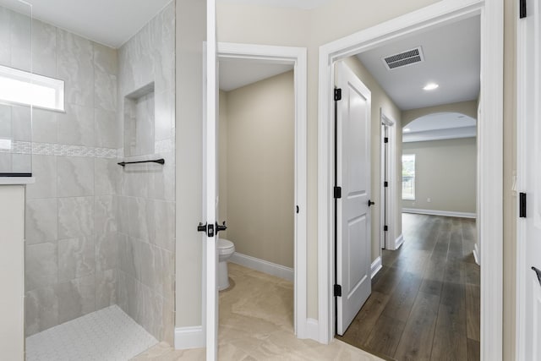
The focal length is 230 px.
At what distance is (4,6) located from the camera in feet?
3.86

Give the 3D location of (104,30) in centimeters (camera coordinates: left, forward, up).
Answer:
(140, 198, 127)

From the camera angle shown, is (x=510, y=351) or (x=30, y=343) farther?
(x=30, y=343)

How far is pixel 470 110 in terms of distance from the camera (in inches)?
157

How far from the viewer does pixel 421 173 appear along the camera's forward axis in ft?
26.8

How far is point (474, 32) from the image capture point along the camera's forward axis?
6.75ft

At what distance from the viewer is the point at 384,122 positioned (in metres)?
3.68

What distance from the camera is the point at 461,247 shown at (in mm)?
4211

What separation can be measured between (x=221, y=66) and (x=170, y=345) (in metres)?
2.66

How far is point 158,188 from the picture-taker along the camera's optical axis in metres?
1.76

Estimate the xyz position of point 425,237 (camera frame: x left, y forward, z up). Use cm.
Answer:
(-323, 487, -120)

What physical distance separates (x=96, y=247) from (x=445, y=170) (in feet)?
30.2

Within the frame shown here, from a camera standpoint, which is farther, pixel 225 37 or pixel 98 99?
pixel 98 99

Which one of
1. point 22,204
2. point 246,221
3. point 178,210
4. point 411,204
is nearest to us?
point 22,204

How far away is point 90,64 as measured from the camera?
2086 millimetres

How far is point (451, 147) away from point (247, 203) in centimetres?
763

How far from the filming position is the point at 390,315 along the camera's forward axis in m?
2.09

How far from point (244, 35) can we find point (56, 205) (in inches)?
80.7

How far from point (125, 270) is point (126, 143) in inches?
45.7

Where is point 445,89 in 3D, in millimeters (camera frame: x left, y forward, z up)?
(-2587, 3451, 1346)

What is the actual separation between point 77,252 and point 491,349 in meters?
2.88

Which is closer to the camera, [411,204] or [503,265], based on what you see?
[503,265]

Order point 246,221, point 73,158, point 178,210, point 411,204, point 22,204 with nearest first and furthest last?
1. point 22,204
2. point 178,210
3. point 73,158
4. point 246,221
5. point 411,204
